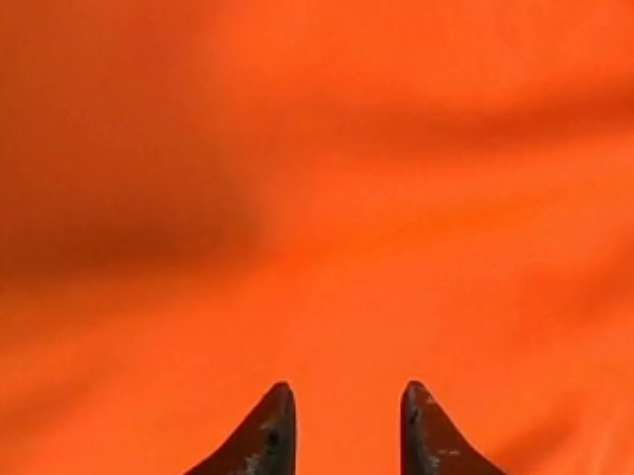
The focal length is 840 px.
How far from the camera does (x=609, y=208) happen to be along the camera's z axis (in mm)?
220

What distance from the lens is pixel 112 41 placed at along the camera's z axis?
0.155 metres

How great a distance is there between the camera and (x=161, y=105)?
0.161m

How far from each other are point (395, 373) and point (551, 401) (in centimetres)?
5.4

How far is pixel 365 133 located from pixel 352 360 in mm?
54

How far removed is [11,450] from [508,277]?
12.4 centimetres

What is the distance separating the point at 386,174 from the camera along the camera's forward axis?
188mm

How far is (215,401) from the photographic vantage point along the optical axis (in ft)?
0.602

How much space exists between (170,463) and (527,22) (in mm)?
128

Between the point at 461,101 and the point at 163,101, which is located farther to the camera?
the point at 461,101

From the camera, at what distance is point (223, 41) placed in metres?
0.163

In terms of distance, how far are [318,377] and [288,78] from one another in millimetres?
69

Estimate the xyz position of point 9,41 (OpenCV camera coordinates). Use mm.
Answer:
(-53, -34, 148)

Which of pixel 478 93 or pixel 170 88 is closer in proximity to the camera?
pixel 170 88

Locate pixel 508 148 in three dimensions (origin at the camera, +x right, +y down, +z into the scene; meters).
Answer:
(0.046, -0.021, 0.201)

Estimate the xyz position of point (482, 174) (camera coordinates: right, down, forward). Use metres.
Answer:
(0.040, -0.015, 0.200)

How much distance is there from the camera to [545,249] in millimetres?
215

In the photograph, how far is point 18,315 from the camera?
6.43 inches

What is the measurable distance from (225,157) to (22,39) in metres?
0.043

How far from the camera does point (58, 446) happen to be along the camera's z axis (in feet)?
0.558
